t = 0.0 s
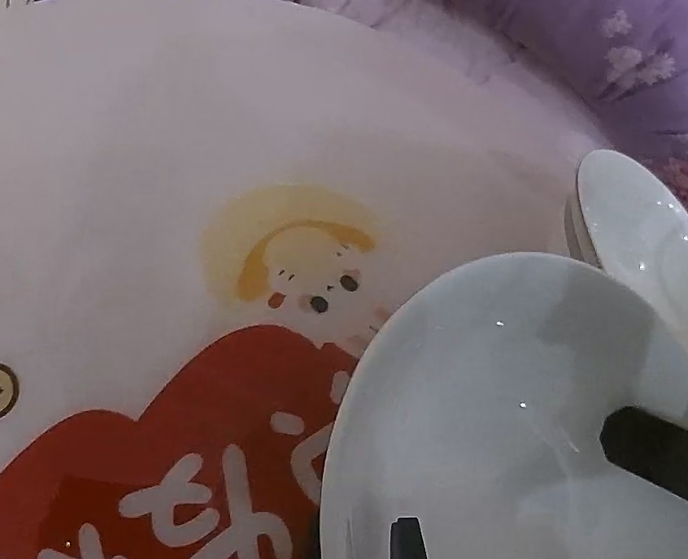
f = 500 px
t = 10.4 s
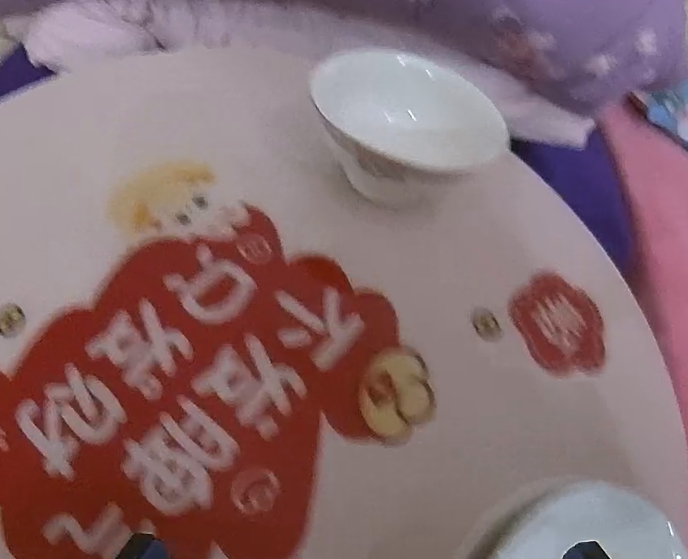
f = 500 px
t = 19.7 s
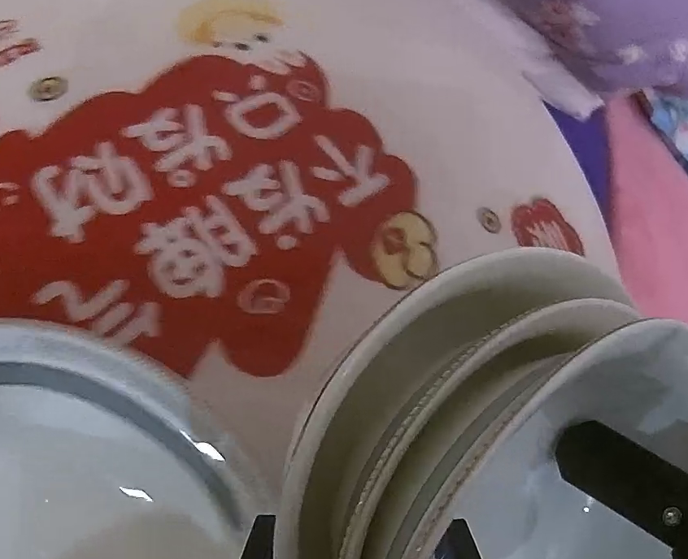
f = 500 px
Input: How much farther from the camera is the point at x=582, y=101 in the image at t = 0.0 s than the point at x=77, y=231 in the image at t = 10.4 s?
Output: 244 millimeters
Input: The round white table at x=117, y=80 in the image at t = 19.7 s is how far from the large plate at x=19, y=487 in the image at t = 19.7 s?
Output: 231 millimeters
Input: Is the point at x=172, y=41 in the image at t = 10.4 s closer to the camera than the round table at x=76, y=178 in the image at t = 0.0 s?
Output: No
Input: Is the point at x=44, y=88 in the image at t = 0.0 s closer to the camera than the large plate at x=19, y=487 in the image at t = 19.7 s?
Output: No
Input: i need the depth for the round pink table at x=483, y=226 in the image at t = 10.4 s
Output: 393 millimeters
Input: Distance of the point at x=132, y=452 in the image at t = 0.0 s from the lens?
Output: 155 millimeters
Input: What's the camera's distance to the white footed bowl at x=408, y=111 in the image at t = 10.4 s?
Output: 383 millimeters
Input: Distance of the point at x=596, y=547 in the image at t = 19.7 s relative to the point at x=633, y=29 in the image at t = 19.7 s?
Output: 709 millimeters
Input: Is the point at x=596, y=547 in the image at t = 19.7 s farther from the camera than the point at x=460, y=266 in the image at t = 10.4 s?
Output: No
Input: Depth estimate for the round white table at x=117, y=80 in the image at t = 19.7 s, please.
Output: 284 millimeters
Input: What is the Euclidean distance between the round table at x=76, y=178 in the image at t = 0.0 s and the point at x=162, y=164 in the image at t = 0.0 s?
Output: 37 millimeters
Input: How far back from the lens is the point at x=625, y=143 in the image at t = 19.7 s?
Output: 932 millimeters
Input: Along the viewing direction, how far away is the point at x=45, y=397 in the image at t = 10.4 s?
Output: 249 millimeters
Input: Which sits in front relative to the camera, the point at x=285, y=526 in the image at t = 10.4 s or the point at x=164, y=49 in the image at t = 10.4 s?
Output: The point at x=285, y=526 in the image at t = 10.4 s
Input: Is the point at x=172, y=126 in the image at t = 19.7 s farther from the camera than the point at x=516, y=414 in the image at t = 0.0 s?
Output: Yes
